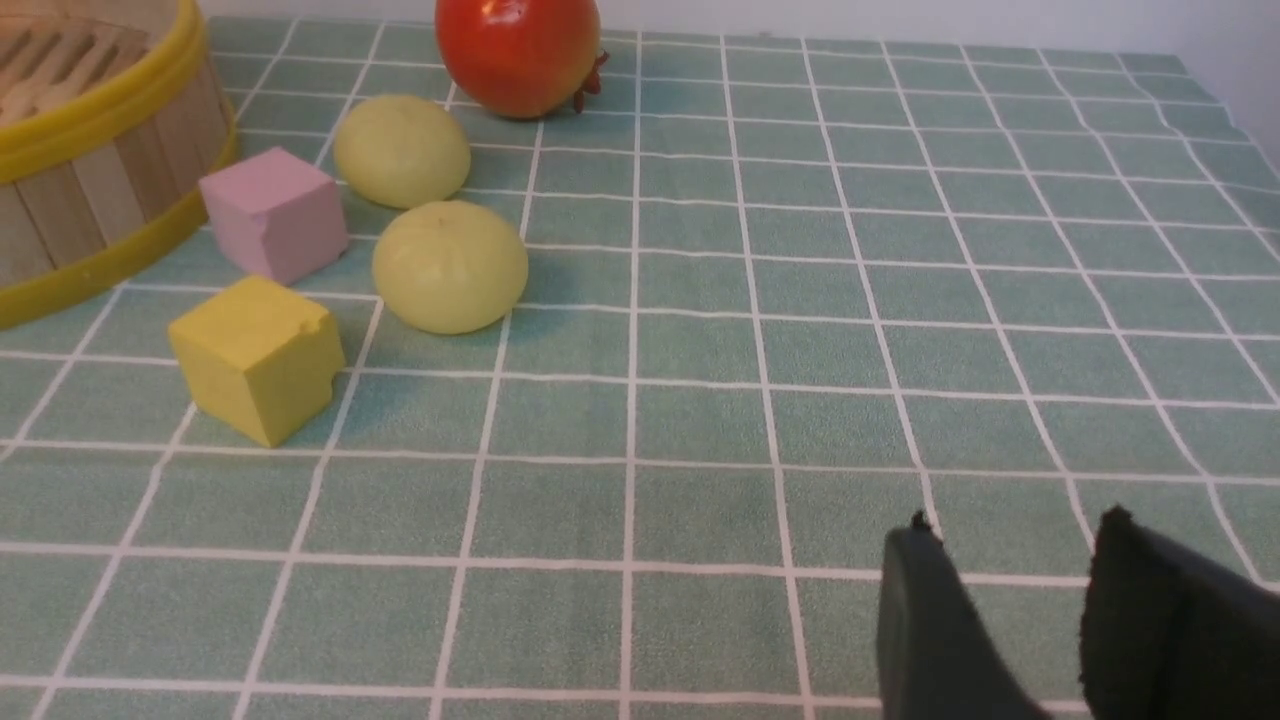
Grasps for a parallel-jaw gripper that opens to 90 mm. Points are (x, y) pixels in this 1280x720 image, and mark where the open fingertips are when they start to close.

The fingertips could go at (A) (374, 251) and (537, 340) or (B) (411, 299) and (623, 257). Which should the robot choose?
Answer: A

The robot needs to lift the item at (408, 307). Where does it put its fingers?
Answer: [[357, 316], [544, 265]]

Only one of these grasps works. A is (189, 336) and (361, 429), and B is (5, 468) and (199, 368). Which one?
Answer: A

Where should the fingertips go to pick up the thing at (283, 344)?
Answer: [[156, 443], [367, 327]]

